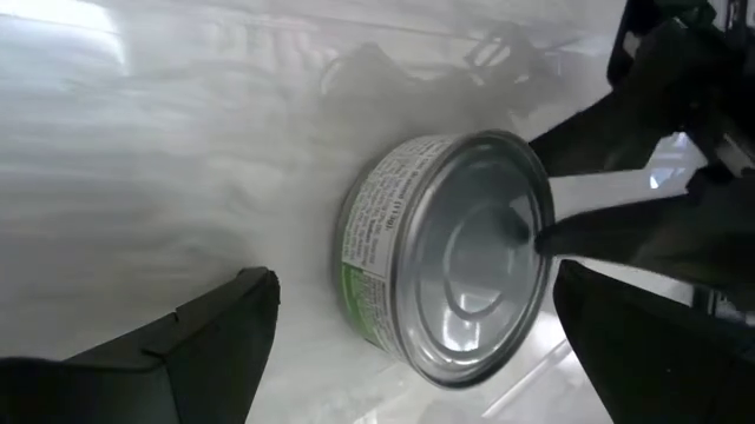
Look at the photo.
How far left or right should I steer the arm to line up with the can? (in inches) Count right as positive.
+0.3
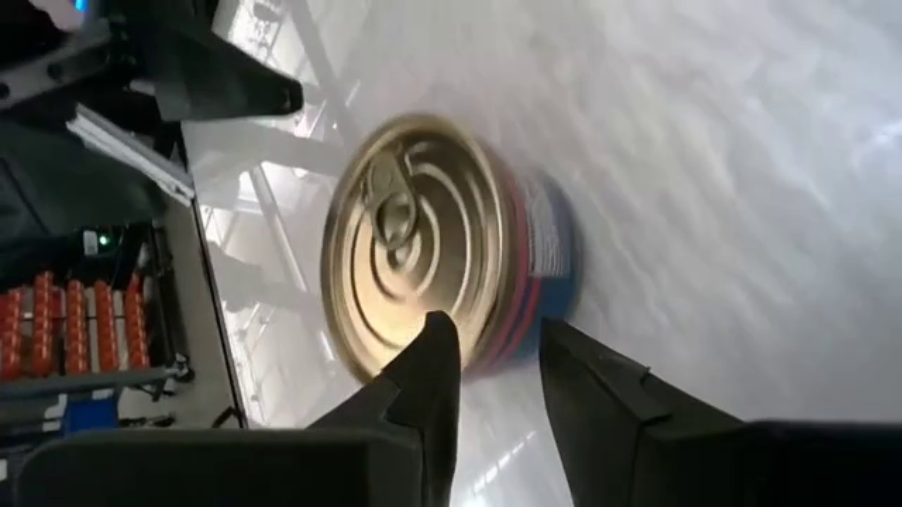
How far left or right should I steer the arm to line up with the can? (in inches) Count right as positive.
-0.5
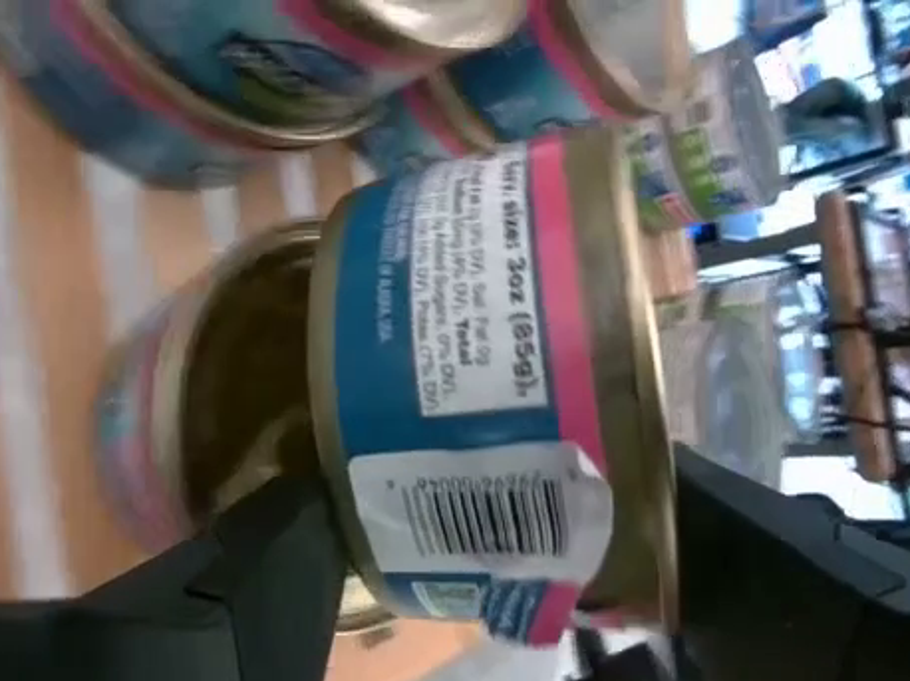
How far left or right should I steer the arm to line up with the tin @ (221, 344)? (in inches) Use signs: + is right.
-1.8
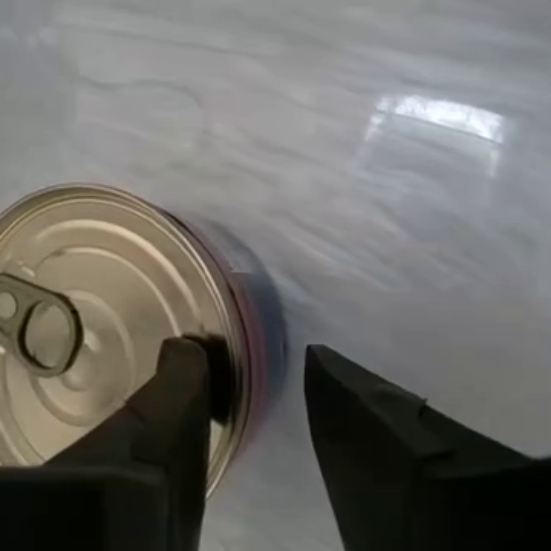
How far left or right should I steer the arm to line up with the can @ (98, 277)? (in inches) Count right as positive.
-1.5
